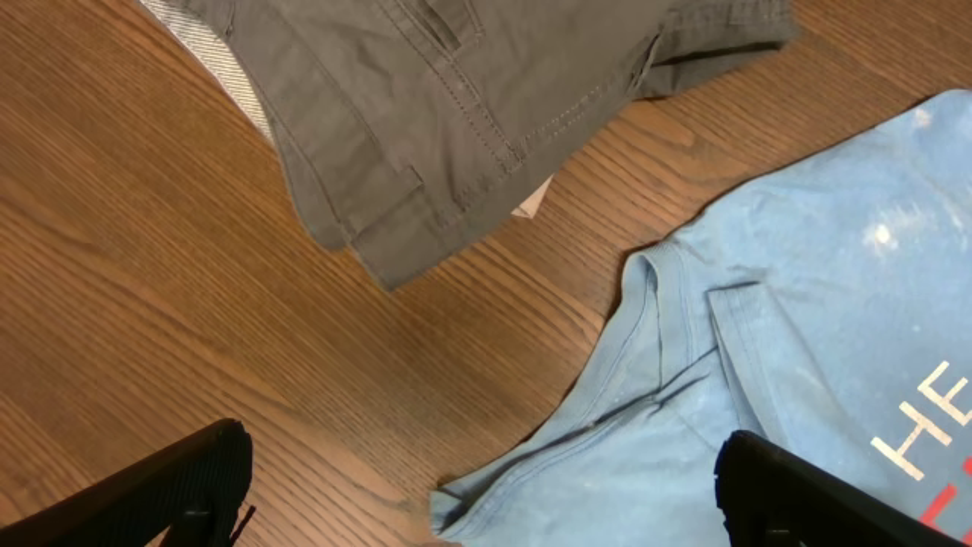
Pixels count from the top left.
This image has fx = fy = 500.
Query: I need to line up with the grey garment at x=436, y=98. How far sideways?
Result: Left by 2.4cm
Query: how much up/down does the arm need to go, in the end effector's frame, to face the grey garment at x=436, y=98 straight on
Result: Up by 4.4cm
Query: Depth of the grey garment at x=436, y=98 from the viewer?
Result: ~23.9cm
